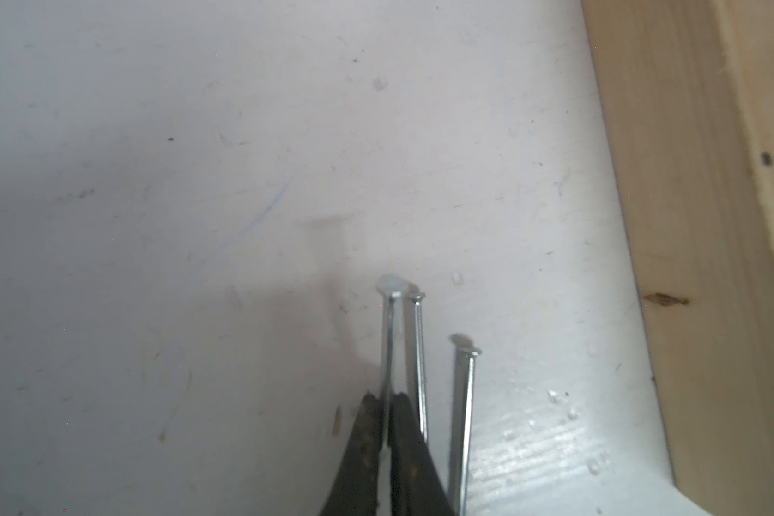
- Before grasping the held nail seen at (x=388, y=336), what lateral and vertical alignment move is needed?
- Roughly 0.2 cm right and 1.4 cm up.
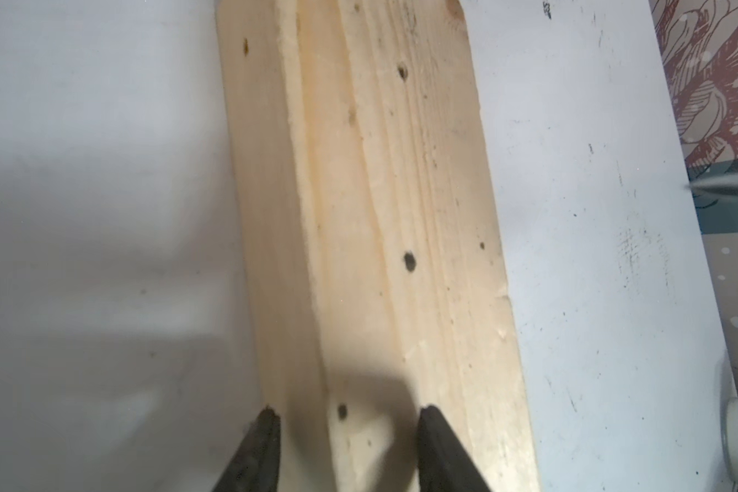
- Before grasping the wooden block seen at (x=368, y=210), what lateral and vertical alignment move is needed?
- Roughly 0.6 cm right and 4.6 cm up.
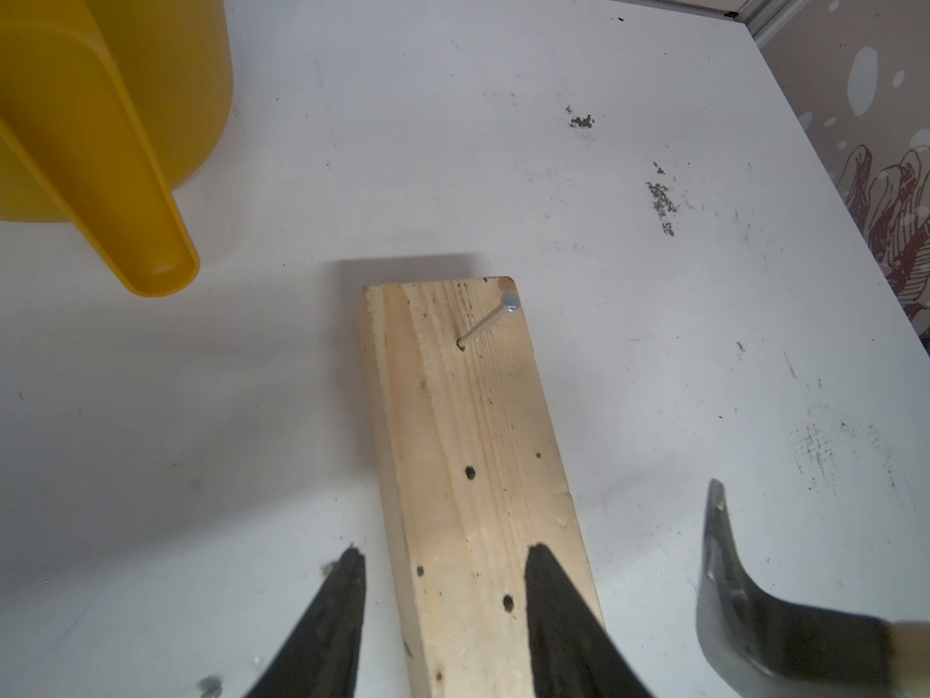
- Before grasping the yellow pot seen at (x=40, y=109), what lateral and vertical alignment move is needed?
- Roughly 9.4 cm left and 9.2 cm up.
